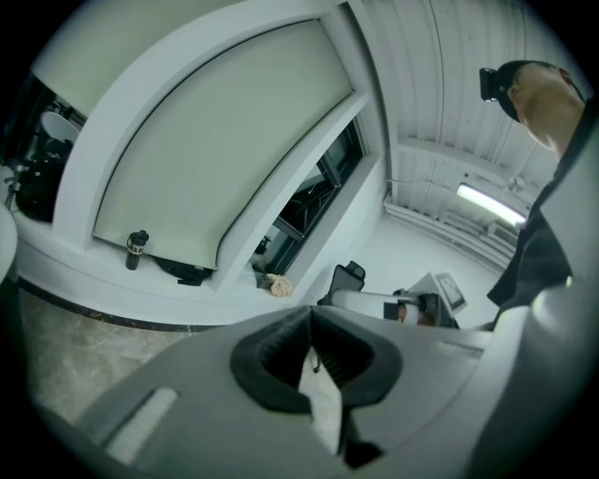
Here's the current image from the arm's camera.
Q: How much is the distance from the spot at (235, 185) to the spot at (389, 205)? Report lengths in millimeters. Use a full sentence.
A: The vector from the spot at (235, 185) to the spot at (389, 205) has a length of 2413 millimeters.
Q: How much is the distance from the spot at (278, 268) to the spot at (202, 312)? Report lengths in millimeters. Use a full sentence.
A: The vector from the spot at (278, 268) to the spot at (202, 312) has a length of 918 millimeters.
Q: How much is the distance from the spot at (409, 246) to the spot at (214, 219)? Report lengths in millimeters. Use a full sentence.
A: The vector from the spot at (409, 246) to the spot at (214, 219) has a length of 2816 millimeters.
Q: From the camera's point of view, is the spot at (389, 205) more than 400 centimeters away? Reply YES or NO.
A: NO
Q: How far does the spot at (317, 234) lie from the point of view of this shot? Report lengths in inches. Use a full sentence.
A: The spot at (317, 234) sits 59.2 inches from the camera.
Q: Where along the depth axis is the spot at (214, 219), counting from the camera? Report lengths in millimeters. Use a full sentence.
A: The range from the camera to the spot at (214, 219) is 756 millimeters.
